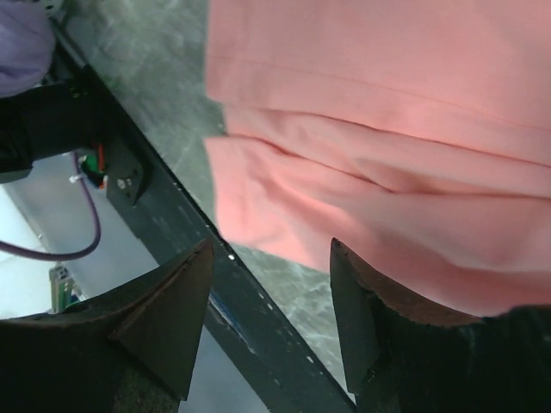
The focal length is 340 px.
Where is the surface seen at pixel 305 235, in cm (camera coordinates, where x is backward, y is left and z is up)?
(-20.9, -1.4, -1.9)

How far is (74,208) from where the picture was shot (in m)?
0.499

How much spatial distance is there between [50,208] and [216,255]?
0.454 metres

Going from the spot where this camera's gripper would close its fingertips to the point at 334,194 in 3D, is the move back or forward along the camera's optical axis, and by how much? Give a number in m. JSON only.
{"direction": "forward", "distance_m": 0.044}

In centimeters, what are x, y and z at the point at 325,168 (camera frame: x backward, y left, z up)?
(-19.0, -2.4, 2.0)

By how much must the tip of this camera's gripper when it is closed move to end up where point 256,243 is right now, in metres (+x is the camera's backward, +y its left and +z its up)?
(-0.086, 0.012, -0.008)

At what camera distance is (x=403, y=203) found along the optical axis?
0.168m

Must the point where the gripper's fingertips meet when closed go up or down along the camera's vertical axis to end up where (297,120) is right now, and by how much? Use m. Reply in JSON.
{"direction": "up", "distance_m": 0.065}

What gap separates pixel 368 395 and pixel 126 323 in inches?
2.31

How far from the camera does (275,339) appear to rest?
0.951 feet

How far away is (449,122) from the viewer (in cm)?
14.0

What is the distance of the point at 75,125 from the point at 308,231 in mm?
247

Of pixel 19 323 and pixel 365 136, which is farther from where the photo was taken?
pixel 365 136

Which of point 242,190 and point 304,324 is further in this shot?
point 304,324

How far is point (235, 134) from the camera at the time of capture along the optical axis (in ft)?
0.723

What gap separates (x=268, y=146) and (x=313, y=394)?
215 mm

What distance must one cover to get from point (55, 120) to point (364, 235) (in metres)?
0.284

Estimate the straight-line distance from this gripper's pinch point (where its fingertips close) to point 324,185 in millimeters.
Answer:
62

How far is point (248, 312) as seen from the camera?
30.1cm

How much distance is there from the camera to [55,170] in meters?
0.488

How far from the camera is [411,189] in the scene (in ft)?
0.536

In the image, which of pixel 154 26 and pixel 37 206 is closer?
pixel 154 26

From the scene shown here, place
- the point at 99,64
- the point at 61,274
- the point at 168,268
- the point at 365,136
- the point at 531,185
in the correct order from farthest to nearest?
the point at 61,274, the point at 99,64, the point at 365,136, the point at 531,185, the point at 168,268

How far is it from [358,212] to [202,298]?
9.9cm

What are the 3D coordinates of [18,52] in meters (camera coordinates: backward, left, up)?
(-0.241, 0.189, 0.109)

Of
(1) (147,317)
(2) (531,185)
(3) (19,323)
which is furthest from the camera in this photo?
(2) (531,185)

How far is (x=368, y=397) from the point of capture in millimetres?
82
